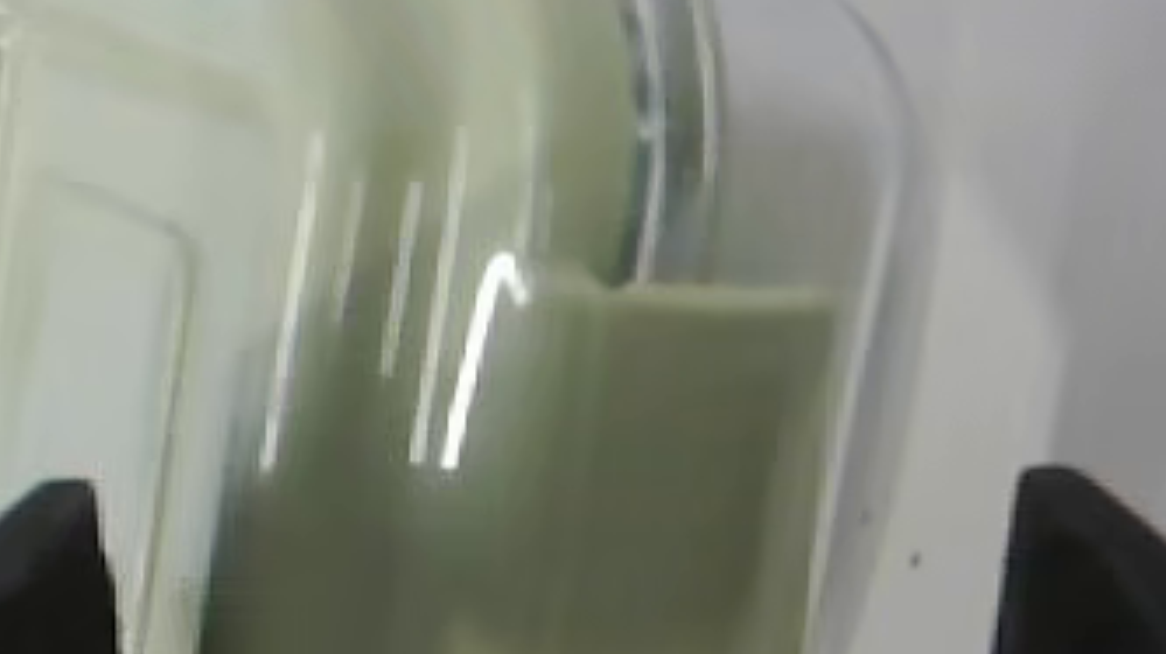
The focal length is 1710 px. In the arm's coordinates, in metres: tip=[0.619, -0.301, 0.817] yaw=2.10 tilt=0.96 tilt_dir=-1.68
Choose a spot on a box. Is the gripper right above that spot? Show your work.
Box: at (383, 470)
Going straight down, the gripper lands at: (544, 589)
Error right in the picture: about 0.005 m, ignoring height (the point only appears left of the landing spot because of the viewpoint)
Error up in the picture: about 0.010 m
Picture right, in the arm's axes = (cos(yaw), sin(yaw)) = (cos(2.10), sin(2.10)) = (-0.505, 0.863)
Picture up, in the arm's axes = (-sin(yaw), cos(yaw)) = (-0.863, -0.505)
Move = error right * picture right + error up * picture up = 0.005 * (-0.505, 0.863) + 0.010 * (-0.863, -0.505) = (-0.011, -0.001) m
New position = tip + move = (0.619, -0.301) + (-0.011, -0.001) = (0.608, -0.302) m
Distance to move = sqrt((-0.011)^2 + (-0.001)^2) = 0.011 m
Lined up (within 0.02 m)? 0.011 < 0.02, so yes
